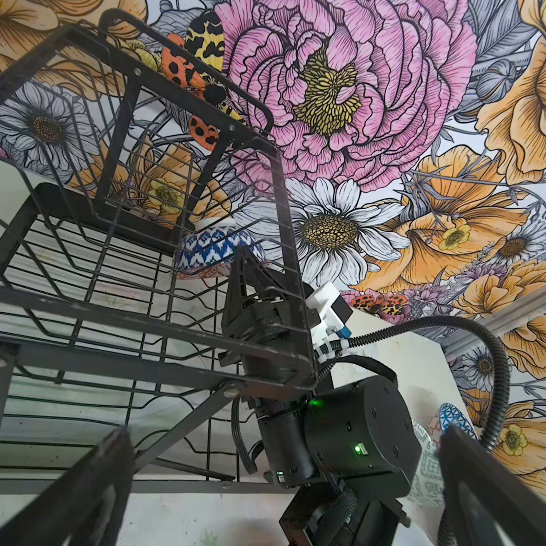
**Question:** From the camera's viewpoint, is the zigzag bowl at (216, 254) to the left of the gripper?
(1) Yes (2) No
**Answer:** 1

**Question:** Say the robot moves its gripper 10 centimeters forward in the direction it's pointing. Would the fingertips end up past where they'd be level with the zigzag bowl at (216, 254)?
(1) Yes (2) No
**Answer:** 2

